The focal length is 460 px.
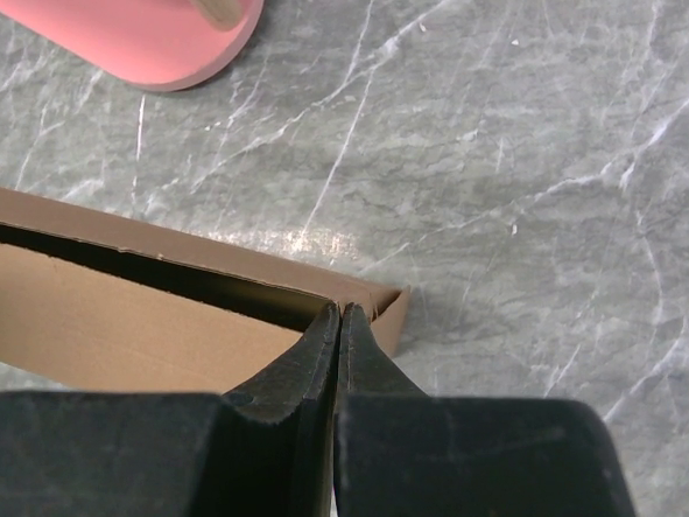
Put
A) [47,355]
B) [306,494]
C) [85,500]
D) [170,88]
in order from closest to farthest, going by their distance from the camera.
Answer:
[85,500], [306,494], [47,355], [170,88]

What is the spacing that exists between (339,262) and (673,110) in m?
0.283

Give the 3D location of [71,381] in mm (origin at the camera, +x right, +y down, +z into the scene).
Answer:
(-130, 58, 221)

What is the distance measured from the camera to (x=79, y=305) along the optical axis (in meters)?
0.212

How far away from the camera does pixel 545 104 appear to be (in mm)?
358

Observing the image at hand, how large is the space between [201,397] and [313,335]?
3.13 inches

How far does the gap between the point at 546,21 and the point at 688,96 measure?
12.3 centimetres

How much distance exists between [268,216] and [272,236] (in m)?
0.018

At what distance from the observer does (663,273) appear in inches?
13.01

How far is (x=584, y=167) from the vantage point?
13.71 inches

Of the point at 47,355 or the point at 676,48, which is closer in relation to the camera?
the point at 47,355

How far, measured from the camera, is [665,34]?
0.343m

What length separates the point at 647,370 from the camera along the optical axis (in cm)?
32.8

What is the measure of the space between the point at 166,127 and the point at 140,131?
0.088 ft

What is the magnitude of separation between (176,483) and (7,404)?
1.5 centimetres

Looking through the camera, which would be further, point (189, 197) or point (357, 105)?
point (189, 197)

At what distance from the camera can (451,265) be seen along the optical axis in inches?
14.31

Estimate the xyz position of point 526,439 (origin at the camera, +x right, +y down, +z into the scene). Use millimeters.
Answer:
(13, 13, 31)

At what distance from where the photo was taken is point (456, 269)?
363mm

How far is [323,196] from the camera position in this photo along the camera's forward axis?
39.0cm

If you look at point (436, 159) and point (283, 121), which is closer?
point (436, 159)

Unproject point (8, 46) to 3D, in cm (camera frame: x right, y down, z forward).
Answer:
(-34.2, -21.6, 47.3)

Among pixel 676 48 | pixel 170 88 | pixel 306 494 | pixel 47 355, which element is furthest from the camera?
pixel 170 88
